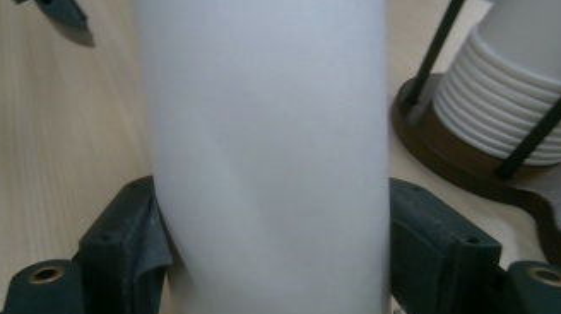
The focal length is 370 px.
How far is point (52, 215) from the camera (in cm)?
15.4
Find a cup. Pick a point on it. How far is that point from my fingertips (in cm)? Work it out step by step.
Where the fingertips would meet: pixel (264, 197), depth ≈ 11.2 cm
Cup: pixel (267, 166), depth ≈ 6.1 cm
Forward = object depth - fingertip depth = 6.1 - 11.2 = -5.1 cm
Right of the fingertips ≈ -0.4 cm
Down from the fingertips ≈ -0.8 cm
Total distance = sqrt(forward^2 + right^2 + down^2) = sqrt((-5.1)^2 + (-0.4)^2 + (-0.8)^2) = 5.2 cm
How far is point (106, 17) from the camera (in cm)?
28.1
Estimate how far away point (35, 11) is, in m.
0.276
